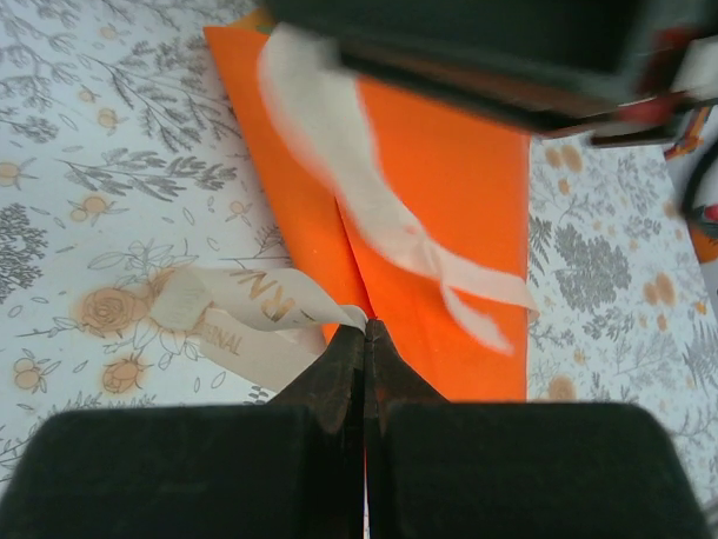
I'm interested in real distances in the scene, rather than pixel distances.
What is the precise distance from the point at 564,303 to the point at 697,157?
0.485m

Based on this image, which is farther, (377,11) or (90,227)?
(90,227)

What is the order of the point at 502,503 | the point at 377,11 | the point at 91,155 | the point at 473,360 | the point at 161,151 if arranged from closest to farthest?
the point at 502,503 → the point at 377,11 → the point at 91,155 → the point at 161,151 → the point at 473,360

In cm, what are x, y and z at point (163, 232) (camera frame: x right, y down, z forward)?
(-12.8, -2.4, 30.2)

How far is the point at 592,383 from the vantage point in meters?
0.481

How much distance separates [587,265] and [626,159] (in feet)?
0.757

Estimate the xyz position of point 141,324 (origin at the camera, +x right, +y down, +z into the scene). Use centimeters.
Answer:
(-13.3, 3.3, 28.1)

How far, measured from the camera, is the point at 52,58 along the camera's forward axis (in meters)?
0.296

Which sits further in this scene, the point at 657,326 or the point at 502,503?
the point at 657,326

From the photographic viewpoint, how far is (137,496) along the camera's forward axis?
1.18 inches

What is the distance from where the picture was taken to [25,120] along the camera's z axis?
27.8 centimetres

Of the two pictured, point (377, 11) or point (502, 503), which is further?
point (377, 11)

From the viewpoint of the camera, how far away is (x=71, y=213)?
0.909ft

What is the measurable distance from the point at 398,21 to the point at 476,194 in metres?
0.313

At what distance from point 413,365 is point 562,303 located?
243mm

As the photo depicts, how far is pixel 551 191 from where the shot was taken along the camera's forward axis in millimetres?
540

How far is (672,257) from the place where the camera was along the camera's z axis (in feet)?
2.128

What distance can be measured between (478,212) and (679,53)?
0.297 m

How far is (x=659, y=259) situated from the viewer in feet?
2.056

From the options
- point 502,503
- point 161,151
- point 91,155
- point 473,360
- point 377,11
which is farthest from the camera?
point 473,360

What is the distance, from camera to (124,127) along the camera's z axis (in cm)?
30.7

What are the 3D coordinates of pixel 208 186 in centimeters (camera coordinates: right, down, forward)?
(-10.6, -5.9, 32.7)

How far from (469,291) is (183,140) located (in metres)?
0.242
